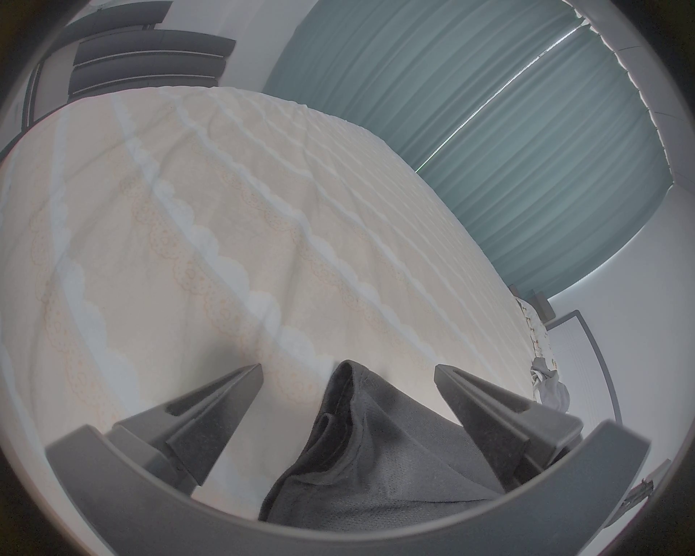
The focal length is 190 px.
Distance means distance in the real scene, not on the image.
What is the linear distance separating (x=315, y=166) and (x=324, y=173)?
0.69 inches

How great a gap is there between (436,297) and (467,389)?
0.193 metres

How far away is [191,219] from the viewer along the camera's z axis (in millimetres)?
98

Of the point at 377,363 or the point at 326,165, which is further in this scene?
the point at 326,165

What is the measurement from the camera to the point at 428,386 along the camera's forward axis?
148 mm

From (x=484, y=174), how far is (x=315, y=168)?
1444 millimetres

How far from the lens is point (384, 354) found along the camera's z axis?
0.140 metres

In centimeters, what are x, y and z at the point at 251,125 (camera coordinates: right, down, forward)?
(-13.6, -21.9, 20.4)

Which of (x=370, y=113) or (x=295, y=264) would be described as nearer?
(x=295, y=264)

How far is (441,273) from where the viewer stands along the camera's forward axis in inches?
11.77

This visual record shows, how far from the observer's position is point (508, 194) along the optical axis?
1039 millimetres

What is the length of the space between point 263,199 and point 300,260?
0.066 metres

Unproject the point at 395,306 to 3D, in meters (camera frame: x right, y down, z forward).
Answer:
(0.047, 0.028, 0.177)

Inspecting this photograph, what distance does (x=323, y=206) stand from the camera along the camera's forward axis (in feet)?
0.633

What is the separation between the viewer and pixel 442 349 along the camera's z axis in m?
0.190

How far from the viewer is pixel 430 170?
120.3 cm

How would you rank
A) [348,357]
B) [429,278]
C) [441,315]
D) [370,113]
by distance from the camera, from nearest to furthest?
[348,357] → [441,315] → [429,278] → [370,113]

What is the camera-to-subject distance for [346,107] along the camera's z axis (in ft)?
3.772

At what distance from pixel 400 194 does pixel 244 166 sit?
1.176 feet

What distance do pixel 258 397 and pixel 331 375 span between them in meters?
0.044

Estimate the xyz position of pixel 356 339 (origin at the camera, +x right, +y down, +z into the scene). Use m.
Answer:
(0.008, 0.044, 0.132)

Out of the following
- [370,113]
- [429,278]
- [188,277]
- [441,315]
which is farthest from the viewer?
[370,113]
